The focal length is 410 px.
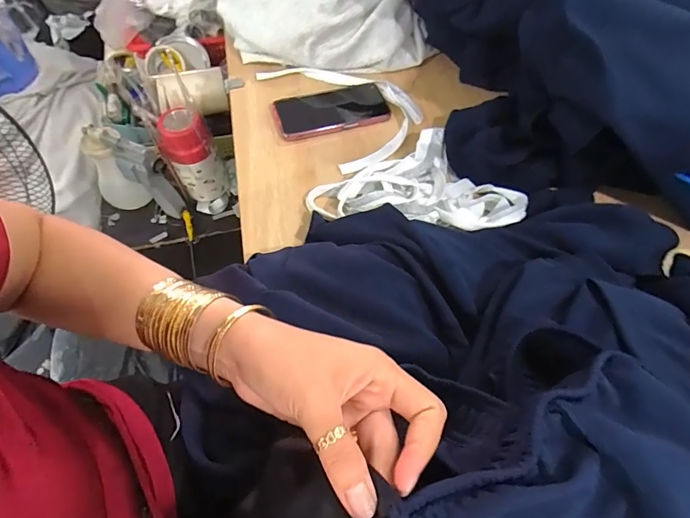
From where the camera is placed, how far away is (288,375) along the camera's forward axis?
0.212 m

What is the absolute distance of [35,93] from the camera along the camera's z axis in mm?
1169

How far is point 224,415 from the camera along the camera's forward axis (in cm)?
36.8

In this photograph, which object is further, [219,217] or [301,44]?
[219,217]

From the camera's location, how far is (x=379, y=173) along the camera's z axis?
0.506 m

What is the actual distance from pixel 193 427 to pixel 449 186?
389 millimetres

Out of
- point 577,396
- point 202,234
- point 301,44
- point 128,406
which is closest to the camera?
point 577,396

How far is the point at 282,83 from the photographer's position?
2.056 feet

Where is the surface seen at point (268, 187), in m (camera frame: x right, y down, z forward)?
(-0.099, -0.092, 0.531)

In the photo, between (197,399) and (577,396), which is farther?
(197,399)

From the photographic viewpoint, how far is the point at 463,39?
0.549 m

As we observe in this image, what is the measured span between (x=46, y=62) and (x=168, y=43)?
61.5 centimetres

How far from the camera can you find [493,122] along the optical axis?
0.534 m

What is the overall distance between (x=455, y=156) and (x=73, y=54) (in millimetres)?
1497

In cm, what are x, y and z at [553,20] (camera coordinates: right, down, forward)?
(22.3, -25.5, 43.9)

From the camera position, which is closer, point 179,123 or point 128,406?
point 128,406

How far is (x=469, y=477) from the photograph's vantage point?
18.9 centimetres

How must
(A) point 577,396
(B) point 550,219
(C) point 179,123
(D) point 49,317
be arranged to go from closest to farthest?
(A) point 577,396 → (D) point 49,317 → (B) point 550,219 → (C) point 179,123

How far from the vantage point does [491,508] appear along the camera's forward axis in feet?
0.596

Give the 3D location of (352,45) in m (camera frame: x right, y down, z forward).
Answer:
(0.011, -0.310, 0.599)

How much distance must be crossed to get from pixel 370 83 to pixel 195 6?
62.8 cm

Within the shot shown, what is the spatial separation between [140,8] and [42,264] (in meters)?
0.960

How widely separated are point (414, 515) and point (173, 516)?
0.246 m
